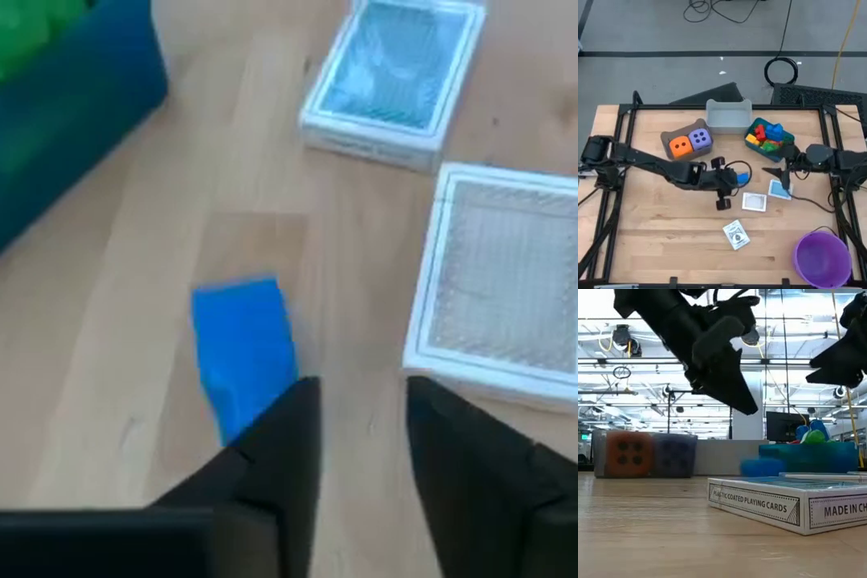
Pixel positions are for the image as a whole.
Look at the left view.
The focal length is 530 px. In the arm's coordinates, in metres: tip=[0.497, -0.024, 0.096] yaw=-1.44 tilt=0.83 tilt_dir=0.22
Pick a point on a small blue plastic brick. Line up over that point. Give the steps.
Small blue plastic brick: pixel (243, 352)
Spot straight below the gripper: (364, 472)
Gap right in the picture: about -0.038 m
Gap up in the picture: about 0.032 m
Picture right, in the arm's axes = (cos(yaw), sin(yaw)) = (cos(-1.44), sin(-1.44)) = (0.130, -0.991)
Picture up, in the arm's axes = (-sin(yaw), cos(yaw)) = (0.991, 0.130)
Move = gap right * picture right + gap up * picture up = -0.038 * (0.130, -0.991) + 0.032 * (0.991, 0.130) = (0.027, 0.042) m
Goal = tip + move = (0.497, -0.024) + (0.027, 0.042) = (0.524, 0.018) m
Distance to move = sqrt(0.027^2 + 0.042^2) = 0.050 m
Already lined up (within 0.02 m)? 0.050 >= 0.02, so no
